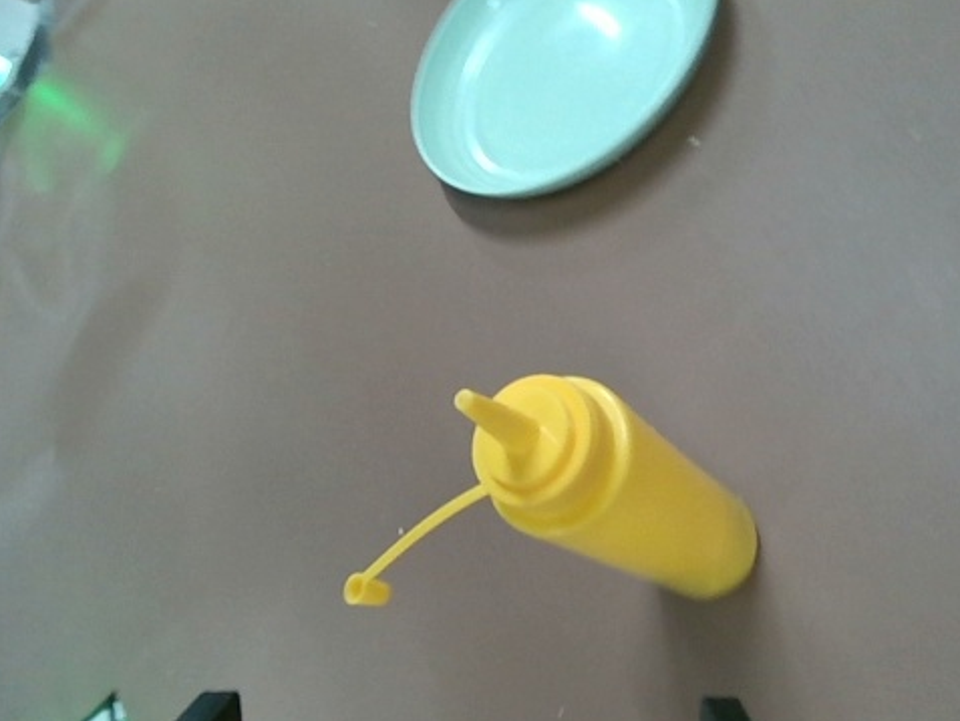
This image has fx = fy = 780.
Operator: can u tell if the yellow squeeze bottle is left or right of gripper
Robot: Right.
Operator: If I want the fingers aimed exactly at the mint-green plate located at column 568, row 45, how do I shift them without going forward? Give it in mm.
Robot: 37 mm right, then 252 mm up.
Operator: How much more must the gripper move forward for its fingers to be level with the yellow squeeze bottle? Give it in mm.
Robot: 44 mm.
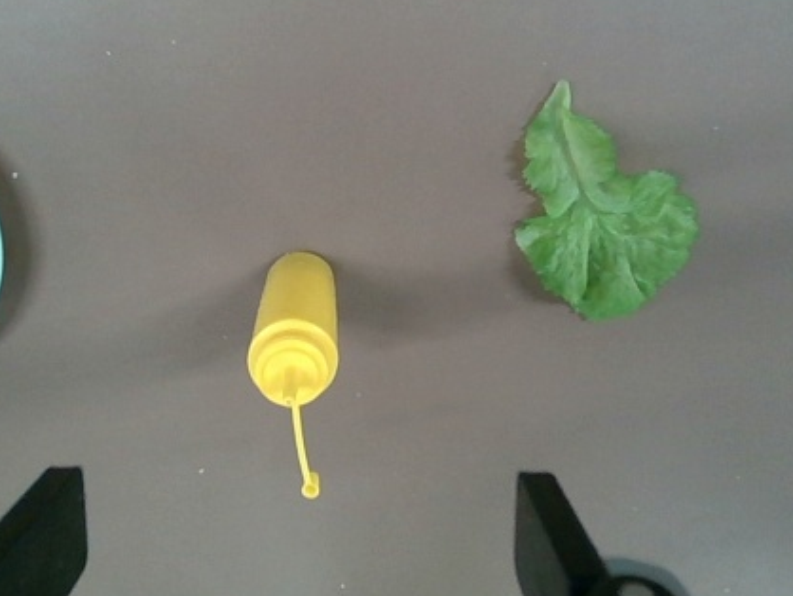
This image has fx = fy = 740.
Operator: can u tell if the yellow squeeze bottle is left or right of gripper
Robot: Left.
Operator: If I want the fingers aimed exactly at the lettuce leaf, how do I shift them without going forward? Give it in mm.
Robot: 194 mm right, then 9 mm up.
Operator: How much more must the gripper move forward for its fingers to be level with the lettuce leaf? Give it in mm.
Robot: 350 mm.
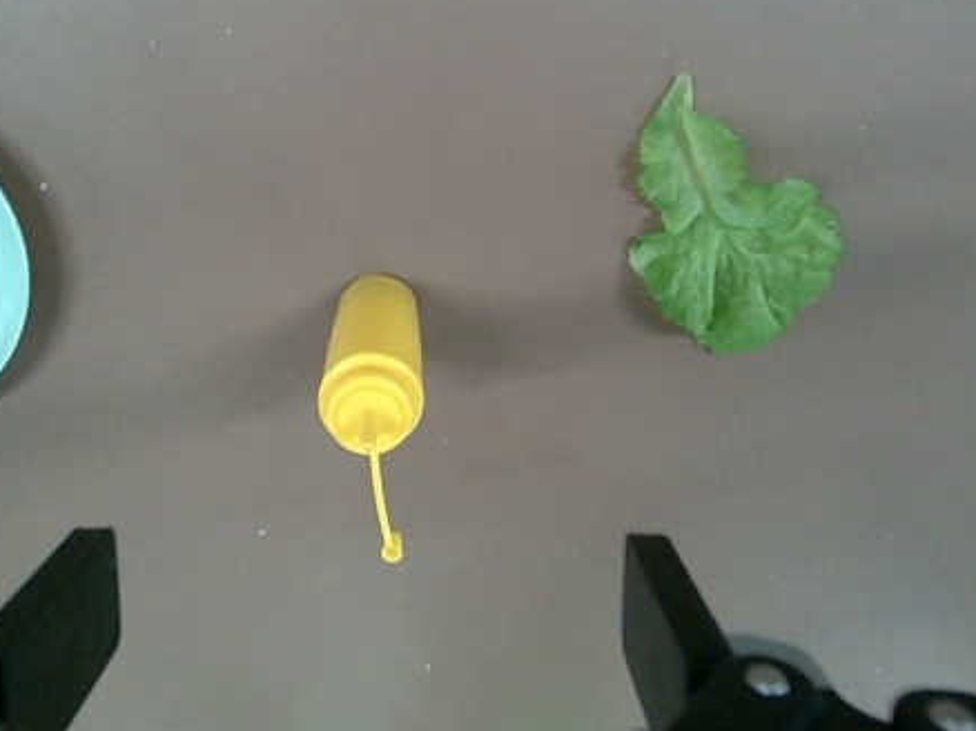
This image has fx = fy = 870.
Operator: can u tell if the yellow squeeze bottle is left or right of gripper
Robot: Left.
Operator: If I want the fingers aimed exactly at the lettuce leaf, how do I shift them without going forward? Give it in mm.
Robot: 199 mm right, then 11 mm up.
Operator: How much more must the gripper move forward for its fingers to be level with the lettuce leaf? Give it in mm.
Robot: 351 mm.
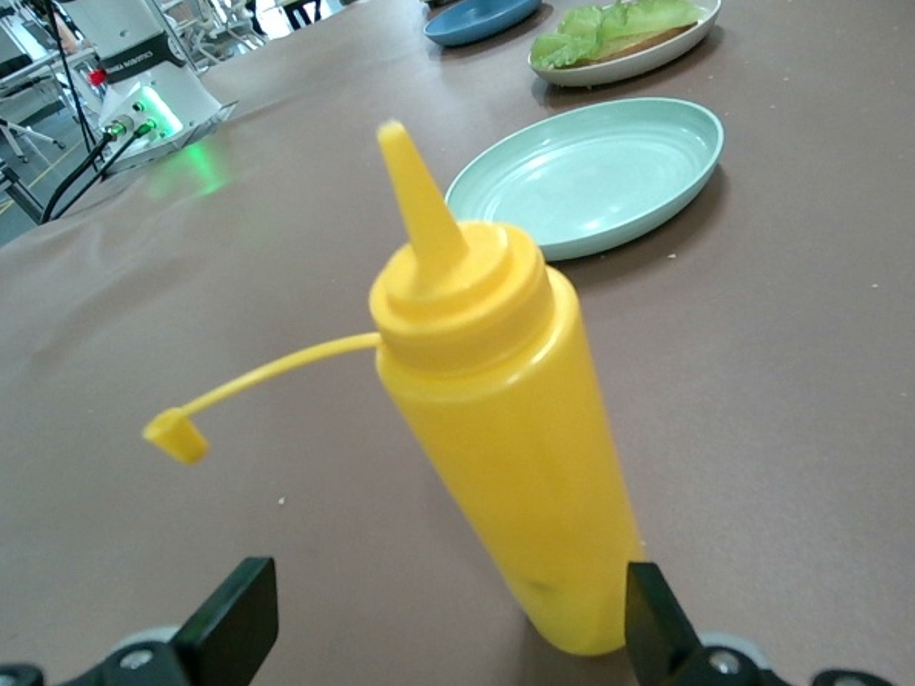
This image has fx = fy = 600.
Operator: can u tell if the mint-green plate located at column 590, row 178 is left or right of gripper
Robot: Right.
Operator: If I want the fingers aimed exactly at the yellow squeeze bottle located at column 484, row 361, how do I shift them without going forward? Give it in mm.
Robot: 8 mm right, then 64 mm up.
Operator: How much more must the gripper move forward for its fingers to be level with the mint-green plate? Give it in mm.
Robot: 294 mm.
